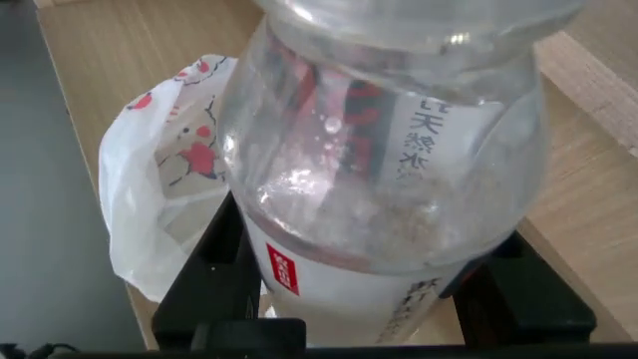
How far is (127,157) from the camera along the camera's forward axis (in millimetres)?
281

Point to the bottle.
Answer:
(400, 199)

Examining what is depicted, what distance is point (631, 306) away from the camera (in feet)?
1.22

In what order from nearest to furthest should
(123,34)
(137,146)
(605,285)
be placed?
(137,146) → (605,285) → (123,34)

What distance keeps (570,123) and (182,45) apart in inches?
20.56

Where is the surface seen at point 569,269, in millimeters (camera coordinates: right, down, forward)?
(326, 115, 413)

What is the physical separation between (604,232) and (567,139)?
0.12m

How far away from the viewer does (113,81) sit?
44.6cm

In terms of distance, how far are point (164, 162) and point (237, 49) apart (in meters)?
0.22

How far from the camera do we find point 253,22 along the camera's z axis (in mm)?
532

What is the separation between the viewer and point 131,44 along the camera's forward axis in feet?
1.59

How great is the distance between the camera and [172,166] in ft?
1.29

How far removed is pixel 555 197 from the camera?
1.291ft

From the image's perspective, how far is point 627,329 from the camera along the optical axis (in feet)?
1.28

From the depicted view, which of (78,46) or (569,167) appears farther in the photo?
(78,46)

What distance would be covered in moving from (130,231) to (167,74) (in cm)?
26.5

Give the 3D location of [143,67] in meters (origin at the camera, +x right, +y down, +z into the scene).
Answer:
(-0.250, -0.163, 0.464)

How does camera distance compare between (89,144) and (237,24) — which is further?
(237,24)
